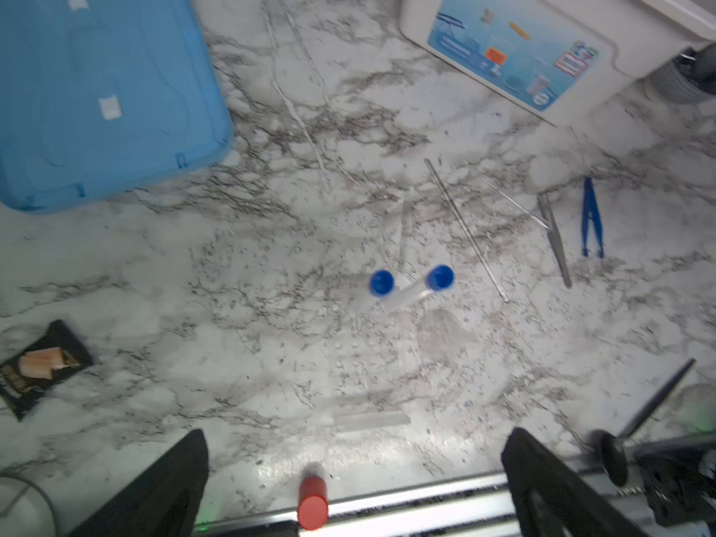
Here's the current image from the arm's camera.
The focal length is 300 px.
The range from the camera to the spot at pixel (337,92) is 396 mm.
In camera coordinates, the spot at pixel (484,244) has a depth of 387 mm.
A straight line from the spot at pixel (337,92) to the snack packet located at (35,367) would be 424 mm long.
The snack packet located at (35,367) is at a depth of 270 mm.
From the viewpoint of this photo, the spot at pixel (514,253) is 391 mm away.
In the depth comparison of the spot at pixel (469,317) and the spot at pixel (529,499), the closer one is the spot at pixel (529,499).
